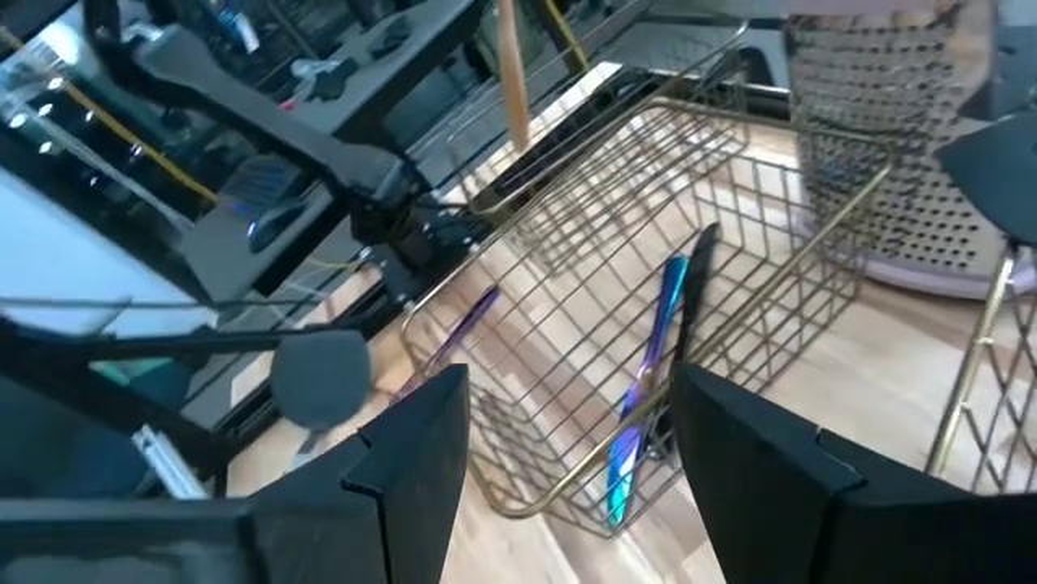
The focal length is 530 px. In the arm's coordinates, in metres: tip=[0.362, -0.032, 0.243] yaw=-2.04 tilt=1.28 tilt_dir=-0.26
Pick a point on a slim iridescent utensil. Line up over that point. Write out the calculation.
Slim iridescent utensil: pixel (624, 453)
Spot straight below the gripper: below the picture
Offset right in the picture: about -0.089 m
Offset up in the picture: about 0.136 m
Picture right, in the arm's axes = (cos(yaw), sin(yaw)) = (cos(-2.04), sin(-2.04)) = (-0.452, -0.892)
Picture up, in the arm's axes = (-sin(yaw), cos(yaw)) = (0.892, -0.452)
Move = offset right * picture right + offset up * picture up = -0.089 * (-0.452, -0.892) + 0.136 * (0.892, -0.452) = (0.162, 0.018) m
New position = tip + move = (0.362, -0.032) + (0.162, 0.018) = (0.524, -0.014) m
Length of the move = sqrt(0.162^2 + 0.018^2) = 0.163 m
Lined up before the move (within 0.02 m)? 0.163 >= 0.02, so no
